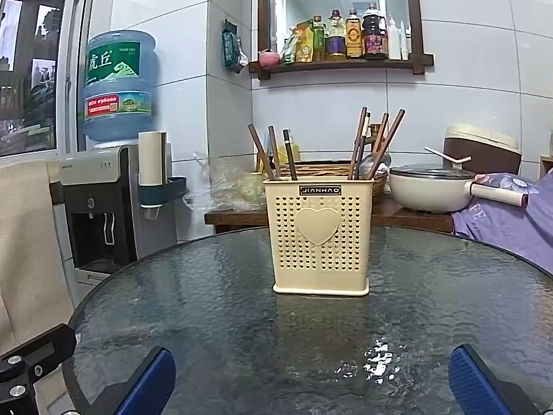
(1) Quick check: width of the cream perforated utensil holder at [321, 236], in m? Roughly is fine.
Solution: Probably around 0.13 meters.
